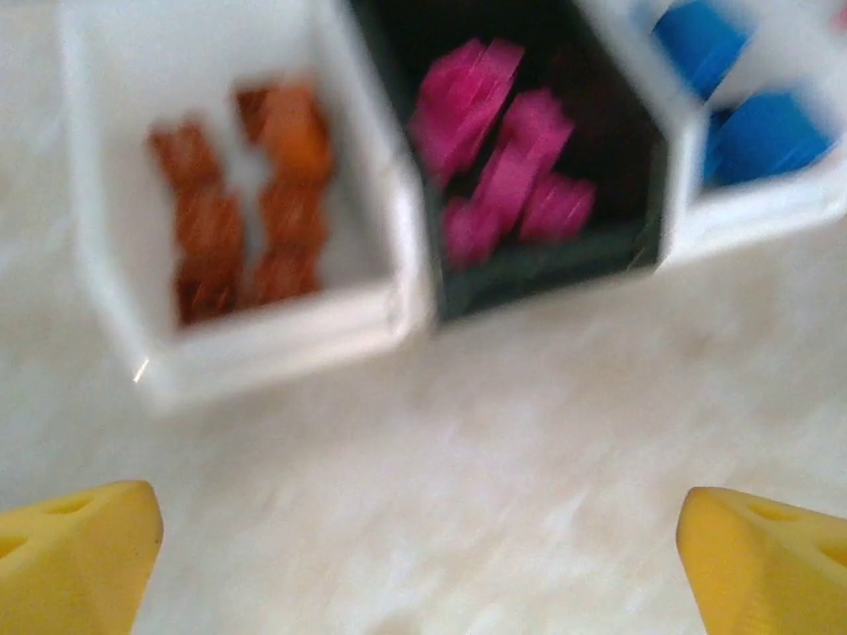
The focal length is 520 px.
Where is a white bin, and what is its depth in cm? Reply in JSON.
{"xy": [146, 60], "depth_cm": 25.2}
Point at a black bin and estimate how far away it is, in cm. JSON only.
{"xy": [616, 148], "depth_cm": 25.3}
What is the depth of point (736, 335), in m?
0.277
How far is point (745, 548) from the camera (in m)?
0.077
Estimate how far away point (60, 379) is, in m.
0.239
